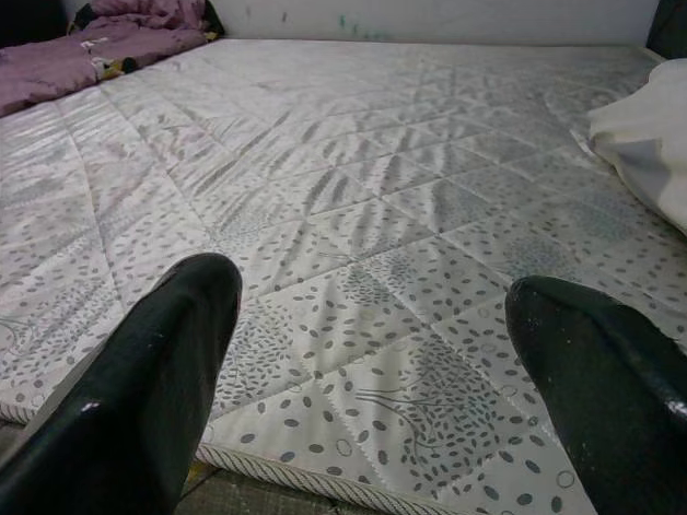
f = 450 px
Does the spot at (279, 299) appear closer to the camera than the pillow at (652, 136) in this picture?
Yep.
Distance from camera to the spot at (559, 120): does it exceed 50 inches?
Nope.
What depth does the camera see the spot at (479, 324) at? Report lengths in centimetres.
I'd say 34.0 centimetres.
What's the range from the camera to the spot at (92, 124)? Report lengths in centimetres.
76.2 centimetres.
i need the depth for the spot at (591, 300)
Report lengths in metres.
About 0.078 metres.
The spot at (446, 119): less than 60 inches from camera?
Yep.
